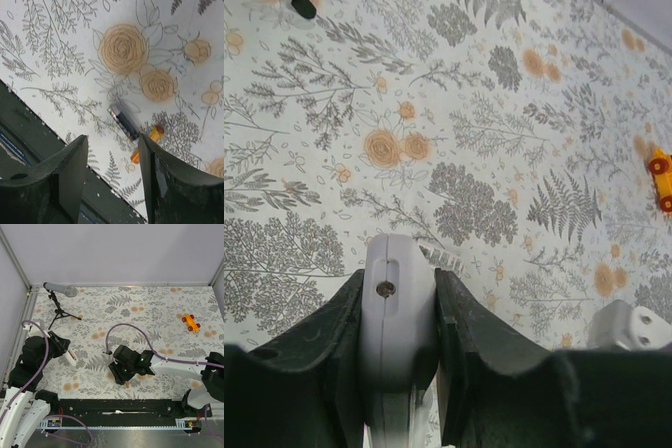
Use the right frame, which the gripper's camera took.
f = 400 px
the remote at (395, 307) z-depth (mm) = 103
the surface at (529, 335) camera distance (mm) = 470
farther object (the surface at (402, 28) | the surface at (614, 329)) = surface at (402, 28)
